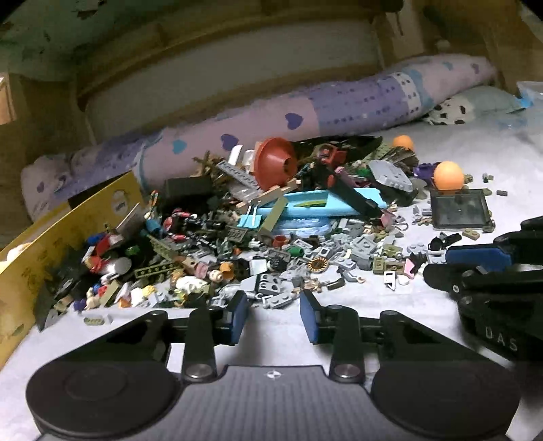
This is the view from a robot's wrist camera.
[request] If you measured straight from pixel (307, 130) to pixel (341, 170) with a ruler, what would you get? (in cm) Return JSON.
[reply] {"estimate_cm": 38.1}
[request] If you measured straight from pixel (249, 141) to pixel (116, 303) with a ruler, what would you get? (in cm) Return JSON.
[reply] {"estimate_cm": 47.9}
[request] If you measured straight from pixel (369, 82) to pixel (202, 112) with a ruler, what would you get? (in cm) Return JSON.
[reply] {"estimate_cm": 105.7}
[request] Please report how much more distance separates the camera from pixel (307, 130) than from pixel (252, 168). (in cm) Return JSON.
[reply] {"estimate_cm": 24.4}
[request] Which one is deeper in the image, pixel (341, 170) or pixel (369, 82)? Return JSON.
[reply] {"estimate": "pixel (369, 82)"}
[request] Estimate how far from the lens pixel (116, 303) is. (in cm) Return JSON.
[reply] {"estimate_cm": 22.6}
